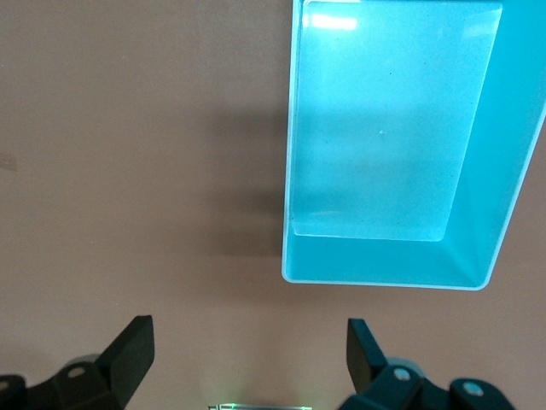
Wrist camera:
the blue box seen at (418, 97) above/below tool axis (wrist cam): Up: 0.163 metres.
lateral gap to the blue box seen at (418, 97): Right: 0.187 metres.
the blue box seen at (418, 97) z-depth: 0.398 metres.
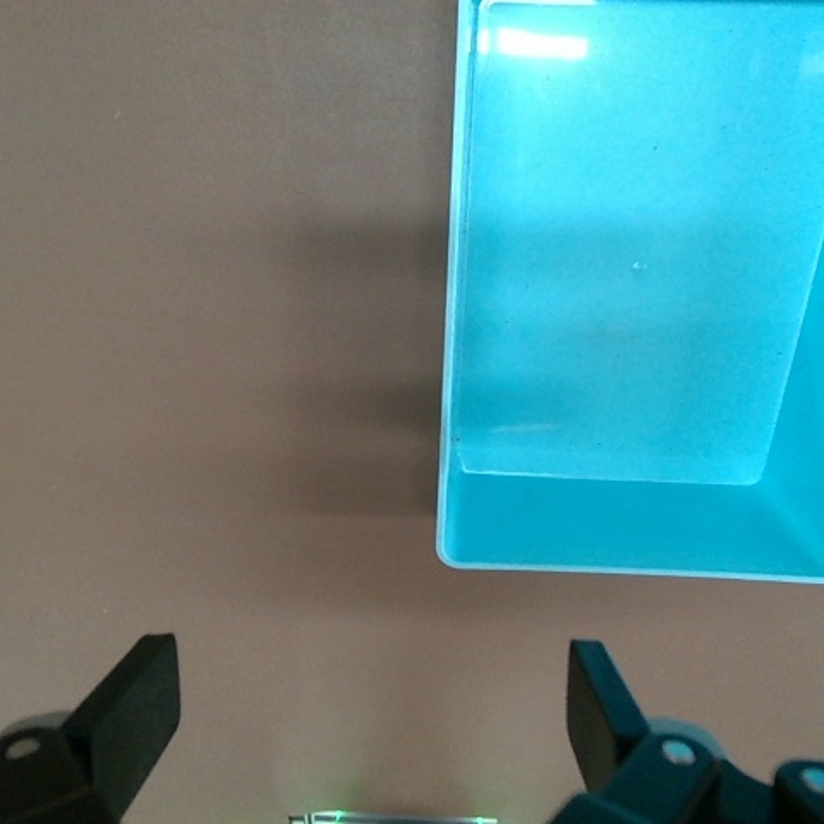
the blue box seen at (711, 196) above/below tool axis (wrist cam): Up: 0.163 metres.
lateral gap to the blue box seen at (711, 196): Right: 0.187 metres.
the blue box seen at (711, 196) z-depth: 0.398 metres.
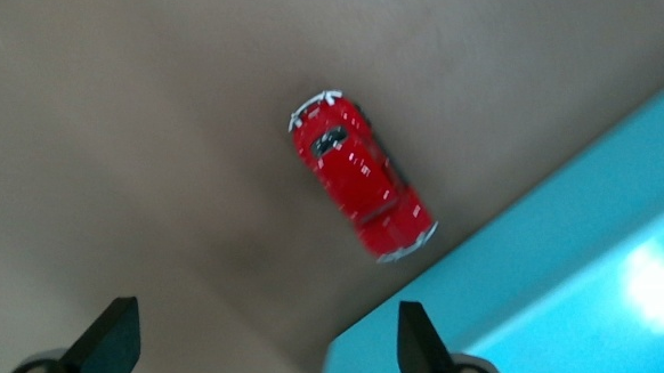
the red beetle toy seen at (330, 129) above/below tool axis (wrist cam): Up: 0.061 metres.
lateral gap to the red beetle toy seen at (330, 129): Right: 0.028 metres.
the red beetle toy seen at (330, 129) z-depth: 0.258 metres.
